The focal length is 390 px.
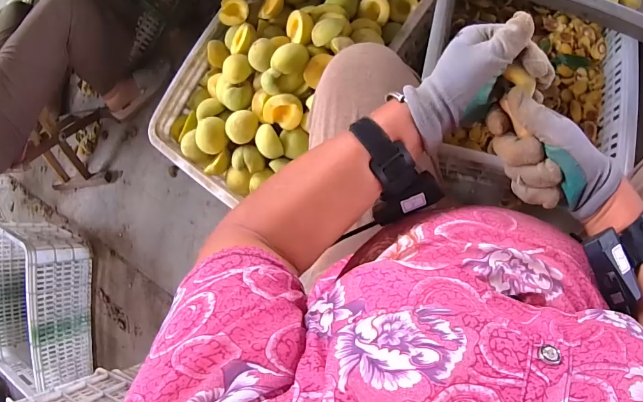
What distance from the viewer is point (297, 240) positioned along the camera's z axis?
328 mm

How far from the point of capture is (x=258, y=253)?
0.29 metres

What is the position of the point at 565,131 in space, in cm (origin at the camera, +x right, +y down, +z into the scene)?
(20.6, -6.1, 28.5)

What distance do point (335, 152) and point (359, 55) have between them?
18.7 centimetres

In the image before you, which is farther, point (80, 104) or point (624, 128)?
point (80, 104)

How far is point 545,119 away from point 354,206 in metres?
0.18

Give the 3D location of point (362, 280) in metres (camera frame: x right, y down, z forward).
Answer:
(0.026, 0.052, 0.251)

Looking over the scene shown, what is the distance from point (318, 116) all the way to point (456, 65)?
21.0 centimetres

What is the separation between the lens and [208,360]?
0.18 meters

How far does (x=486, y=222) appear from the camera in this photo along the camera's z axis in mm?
322

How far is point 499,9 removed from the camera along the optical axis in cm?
67.9

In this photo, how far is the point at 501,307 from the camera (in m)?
0.24

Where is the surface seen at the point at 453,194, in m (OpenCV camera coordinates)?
(0.285, -0.013, 0.819)

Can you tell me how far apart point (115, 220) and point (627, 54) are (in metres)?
1.35

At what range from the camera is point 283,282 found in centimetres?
28.1

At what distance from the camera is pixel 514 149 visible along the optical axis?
31.7cm

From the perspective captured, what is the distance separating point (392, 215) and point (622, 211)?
22.1 centimetres

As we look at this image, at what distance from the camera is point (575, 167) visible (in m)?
0.29

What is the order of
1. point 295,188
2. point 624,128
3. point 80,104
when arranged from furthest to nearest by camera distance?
1. point 80,104
2. point 624,128
3. point 295,188

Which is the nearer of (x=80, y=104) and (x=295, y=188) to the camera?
(x=295, y=188)

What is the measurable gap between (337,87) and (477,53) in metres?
0.19

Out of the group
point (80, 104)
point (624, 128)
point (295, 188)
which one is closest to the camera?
point (295, 188)
